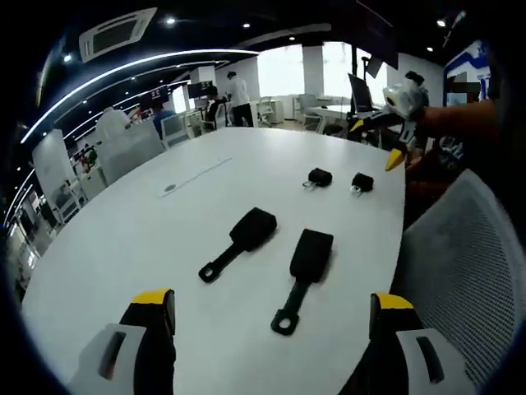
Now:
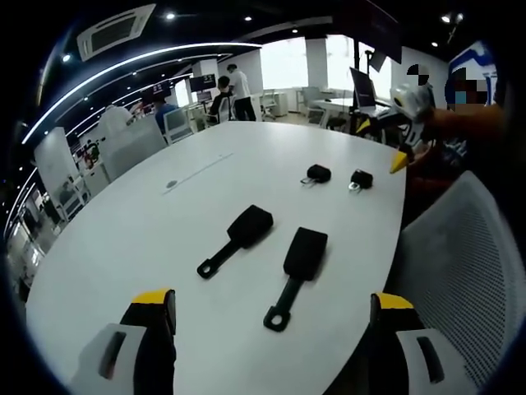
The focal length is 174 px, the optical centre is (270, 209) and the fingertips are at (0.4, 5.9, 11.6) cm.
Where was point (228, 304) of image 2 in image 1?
[232, 307]
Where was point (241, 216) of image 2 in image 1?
[243, 219]
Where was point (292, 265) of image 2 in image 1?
[298, 267]
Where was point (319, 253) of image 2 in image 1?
[325, 255]
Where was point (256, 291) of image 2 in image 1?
[260, 295]
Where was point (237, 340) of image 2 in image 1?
[242, 344]
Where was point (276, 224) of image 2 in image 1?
[279, 226]
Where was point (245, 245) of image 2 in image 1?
[248, 248]
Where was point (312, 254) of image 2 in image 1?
[318, 256]
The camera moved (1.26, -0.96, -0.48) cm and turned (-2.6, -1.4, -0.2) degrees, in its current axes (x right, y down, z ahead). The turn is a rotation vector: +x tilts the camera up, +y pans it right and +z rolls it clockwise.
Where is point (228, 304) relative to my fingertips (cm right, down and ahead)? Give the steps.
Same point in image 1: (232, 307)
Lens distortion: too large to triangulate
Depth ~ 21.1 cm
Right of the camera ~ -5.8 cm
Down from the camera ~ 13.1 cm
Offset = (right, down, depth) - fingertips = (-5.8, 13.1, 21.1) - (0.4, 5.9, 11.6) = (-6.2, 7.2, 9.5) cm
Between the fingers? no
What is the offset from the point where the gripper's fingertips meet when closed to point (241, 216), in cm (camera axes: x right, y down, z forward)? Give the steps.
Same point in image 1: (243, 219)
Lens distortion: small
Corrected for the turn = (243, 219) rotated by (2.6, 1.4, 0.2) degrees = (247, 211)
Parallax in x = 247 - 241 = 6 px, too small to triangulate
Depth ~ 30.1 cm
Right of the camera ~ -5.1 cm
Down from the camera ~ 1.4 cm
Offset = (right, down, depth) - fingertips = (-5.1, 1.4, 30.1) - (0.4, 5.9, 11.6) = (-5.5, -4.5, 18.5) cm
Between the fingers? no
